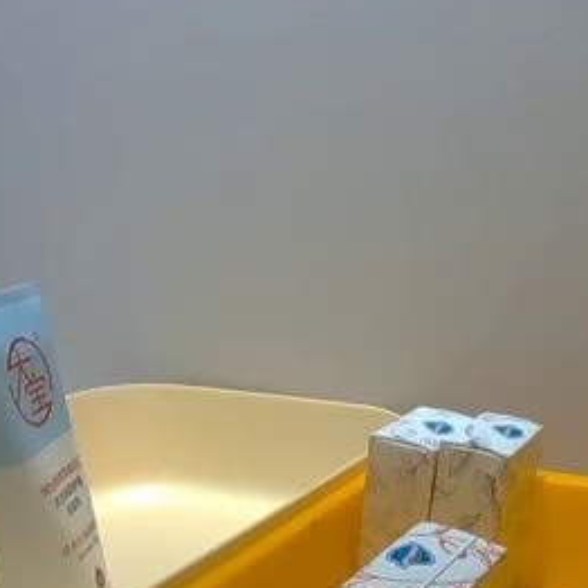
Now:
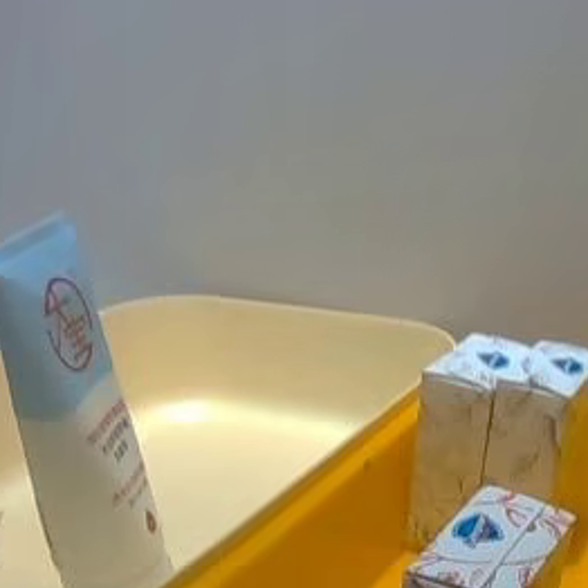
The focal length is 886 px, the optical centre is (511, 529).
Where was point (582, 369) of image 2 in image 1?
[522, 434]
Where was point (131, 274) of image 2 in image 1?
[96, 365]
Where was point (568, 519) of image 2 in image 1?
[499, 551]
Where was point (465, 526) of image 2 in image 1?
[399, 552]
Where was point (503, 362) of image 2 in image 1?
[447, 429]
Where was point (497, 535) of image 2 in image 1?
[429, 560]
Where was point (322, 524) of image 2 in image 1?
[267, 574]
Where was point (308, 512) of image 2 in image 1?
[254, 561]
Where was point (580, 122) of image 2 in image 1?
[519, 218]
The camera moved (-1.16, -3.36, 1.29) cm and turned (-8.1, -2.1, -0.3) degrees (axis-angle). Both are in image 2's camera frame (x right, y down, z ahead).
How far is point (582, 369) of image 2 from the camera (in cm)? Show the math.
Match in image 1: (522, 434)
Lens distortion: small
With the camera's turn undone = (522, 434) rotated by (8.1, 2.1, 0.3) degrees = (556, 304)
Shift in y = 304 - 369 = -65 px
Pixels from centre = 304 - 529 = -225 px
Depth = (focal length * move down - pixels from centre * move ahead) / shift = (886 * (-3.36) - (-225) * 1.29) / (-65) = (-2976.96 - (-290.25)) / (-65) = -2686.71 / (-65) = 41.3 cm
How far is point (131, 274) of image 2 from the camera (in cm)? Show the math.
Match in image 1: (96, 365)
Lens distortion: small
With the camera's turn undone = (96, 365) rotated by (8.1, 2.1, 0.3) degrees = (122, 233)
Shift in y = 233 - 274 = -41 px
Pixels from centre = 233 - 529 = -296 px
Depth = (focal length * move down - pixels from centre * move ahead) / shift = (886 * (-3.36) - (-296) * 1.29) / (-41) = (-2976.96 - (-381.84)) / (-41) = -2595.12 / (-41) = 63.3 cm
